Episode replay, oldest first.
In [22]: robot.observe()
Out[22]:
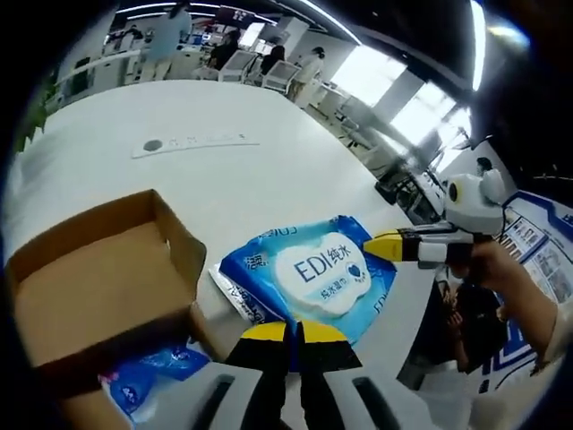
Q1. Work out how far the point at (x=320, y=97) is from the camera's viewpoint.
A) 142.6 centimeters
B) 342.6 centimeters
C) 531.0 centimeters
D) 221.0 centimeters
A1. B) 342.6 centimeters

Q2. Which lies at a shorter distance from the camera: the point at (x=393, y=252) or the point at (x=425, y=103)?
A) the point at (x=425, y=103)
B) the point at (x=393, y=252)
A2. B) the point at (x=393, y=252)

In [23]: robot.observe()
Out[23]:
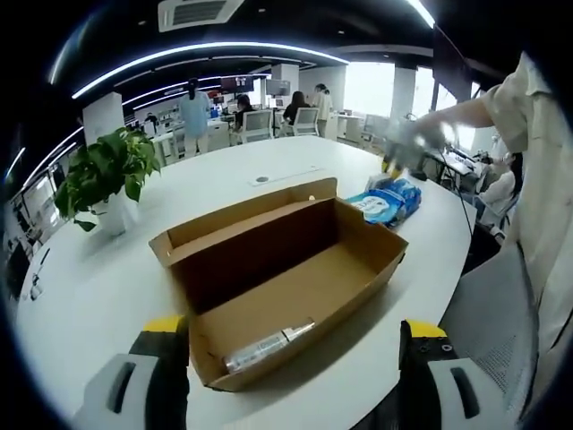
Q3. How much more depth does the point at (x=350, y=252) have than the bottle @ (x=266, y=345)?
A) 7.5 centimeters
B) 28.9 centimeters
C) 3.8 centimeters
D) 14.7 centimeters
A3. D) 14.7 centimeters

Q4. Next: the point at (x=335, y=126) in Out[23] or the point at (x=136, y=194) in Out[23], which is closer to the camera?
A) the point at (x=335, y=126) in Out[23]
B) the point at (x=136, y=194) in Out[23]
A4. B) the point at (x=136, y=194) in Out[23]

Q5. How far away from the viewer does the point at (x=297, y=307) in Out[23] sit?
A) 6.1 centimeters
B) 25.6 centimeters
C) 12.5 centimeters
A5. B) 25.6 centimeters

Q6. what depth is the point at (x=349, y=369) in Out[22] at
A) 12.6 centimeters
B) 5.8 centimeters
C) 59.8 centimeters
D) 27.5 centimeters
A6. B) 5.8 centimeters

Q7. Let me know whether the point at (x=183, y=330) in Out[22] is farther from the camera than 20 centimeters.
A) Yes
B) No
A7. B) No

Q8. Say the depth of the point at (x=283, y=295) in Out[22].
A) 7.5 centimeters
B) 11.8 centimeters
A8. B) 11.8 centimeters

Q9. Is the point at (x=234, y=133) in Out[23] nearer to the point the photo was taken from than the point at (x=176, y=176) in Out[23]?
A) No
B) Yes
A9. A) No

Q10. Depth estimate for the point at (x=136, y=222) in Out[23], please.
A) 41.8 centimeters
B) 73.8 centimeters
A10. A) 41.8 centimeters

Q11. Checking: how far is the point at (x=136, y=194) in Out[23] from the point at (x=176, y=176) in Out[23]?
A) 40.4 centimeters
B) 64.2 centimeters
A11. A) 40.4 centimeters

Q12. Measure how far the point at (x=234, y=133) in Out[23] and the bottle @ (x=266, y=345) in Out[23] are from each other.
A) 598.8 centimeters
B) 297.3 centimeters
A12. B) 297.3 centimeters

